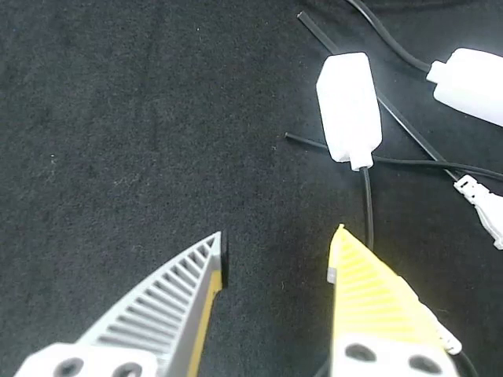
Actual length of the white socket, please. 58 millimetres
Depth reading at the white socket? 172 millimetres
